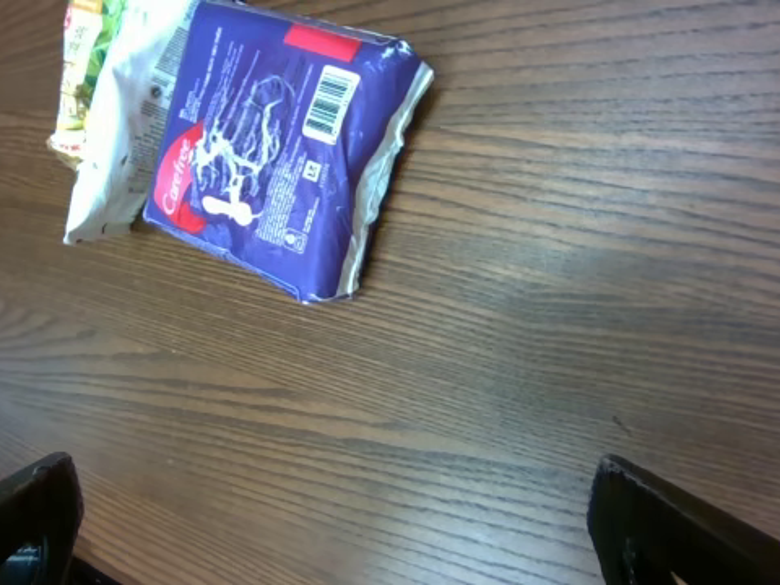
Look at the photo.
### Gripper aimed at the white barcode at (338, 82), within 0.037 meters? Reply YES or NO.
NO.

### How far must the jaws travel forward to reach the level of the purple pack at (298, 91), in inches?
7.4 inches.

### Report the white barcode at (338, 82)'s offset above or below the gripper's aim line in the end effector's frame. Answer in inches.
2.3 inches up.

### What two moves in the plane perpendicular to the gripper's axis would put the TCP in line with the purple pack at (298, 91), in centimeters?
1.7 centimeters to the left / 5.3 centimeters up.

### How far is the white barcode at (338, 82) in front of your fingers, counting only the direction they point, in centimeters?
18.3 centimeters.

